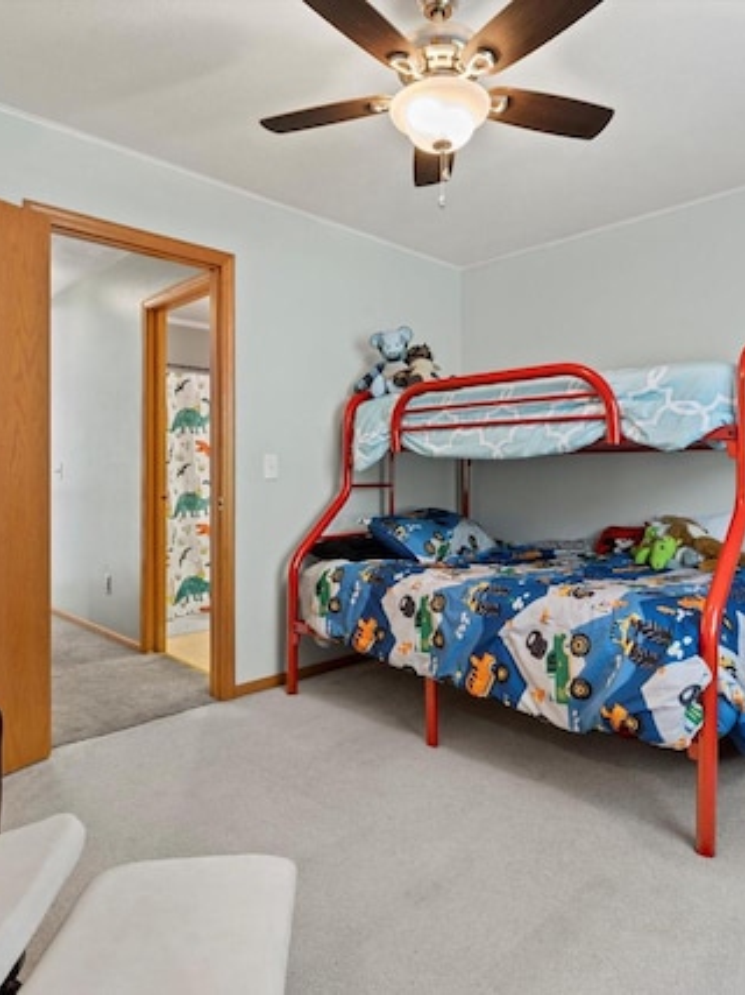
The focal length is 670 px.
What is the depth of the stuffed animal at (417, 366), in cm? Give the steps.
Opposite edges: (389, 376), (436, 361)
Actual size ~ 25.6 cm
Size in the image = sqrt((436 - 389)**2 + (376 - 361)**2) = 49 px
Depth = focal length * actual size / size in the image = 670 * 25.6 / 49 = 350.0 cm
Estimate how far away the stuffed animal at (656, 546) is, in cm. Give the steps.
Opposite edges: (668, 524), (647, 567)
Actual size ~ 21.0 cm
Size in the image = sqrt((668 - 647)**2 + (567 - 524)**2) = 48 px
Depth = focal length * actual size / size in the image = 670 * 21.0 / 48 = 293.1 cm
